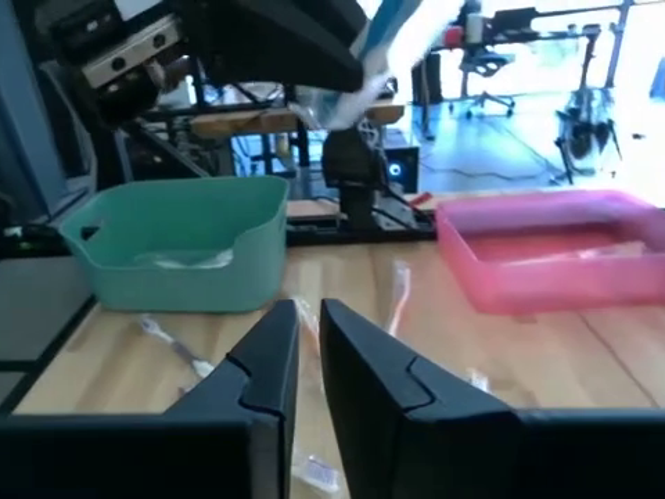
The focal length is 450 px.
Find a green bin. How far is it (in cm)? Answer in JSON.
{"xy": [182, 254], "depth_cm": 69.2}
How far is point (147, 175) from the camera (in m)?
0.708
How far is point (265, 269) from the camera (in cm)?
53.4
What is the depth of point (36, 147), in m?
3.309
